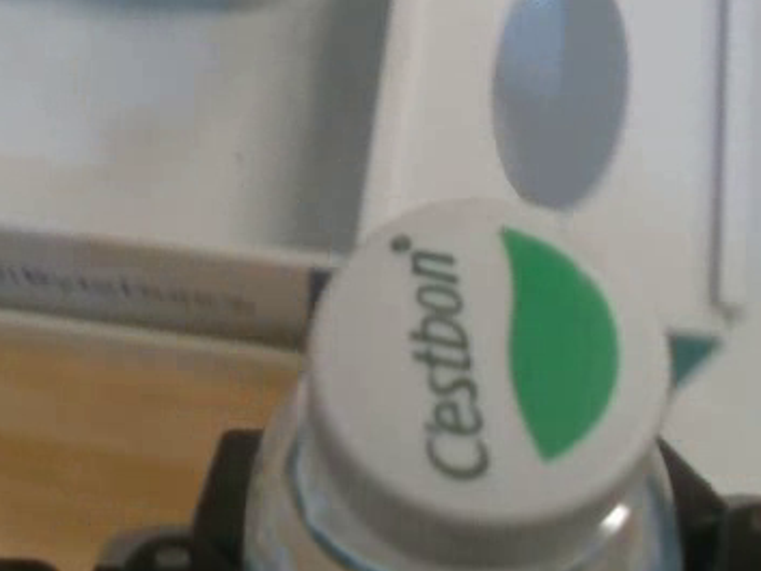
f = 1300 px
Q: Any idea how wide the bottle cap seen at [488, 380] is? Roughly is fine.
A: Close to 4 cm.
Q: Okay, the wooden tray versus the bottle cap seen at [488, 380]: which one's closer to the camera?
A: The bottle cap is nearer the lens.
